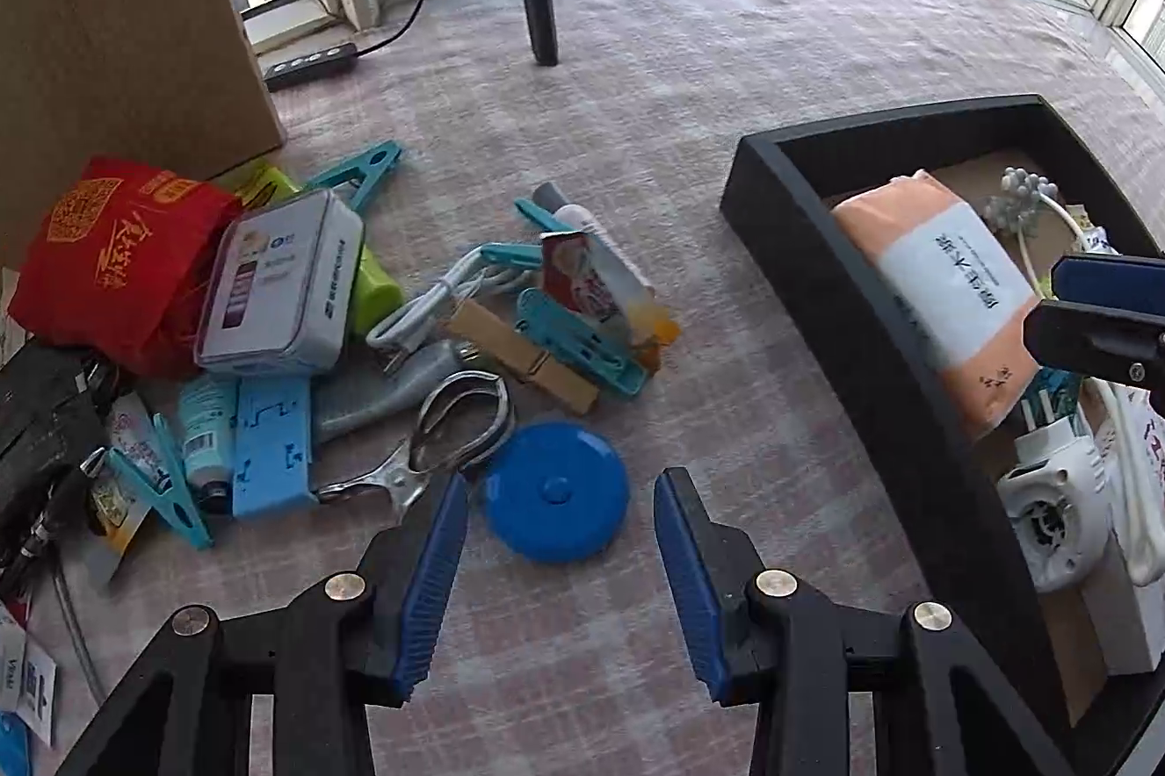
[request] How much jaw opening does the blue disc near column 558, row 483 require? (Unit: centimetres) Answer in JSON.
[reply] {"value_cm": 4.8}
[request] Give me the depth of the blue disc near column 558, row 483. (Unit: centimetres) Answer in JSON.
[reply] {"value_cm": 17.6}
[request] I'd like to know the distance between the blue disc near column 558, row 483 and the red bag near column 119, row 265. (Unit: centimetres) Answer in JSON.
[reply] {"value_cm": 19.8}
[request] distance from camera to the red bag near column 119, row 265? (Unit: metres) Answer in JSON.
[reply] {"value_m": 0.166}
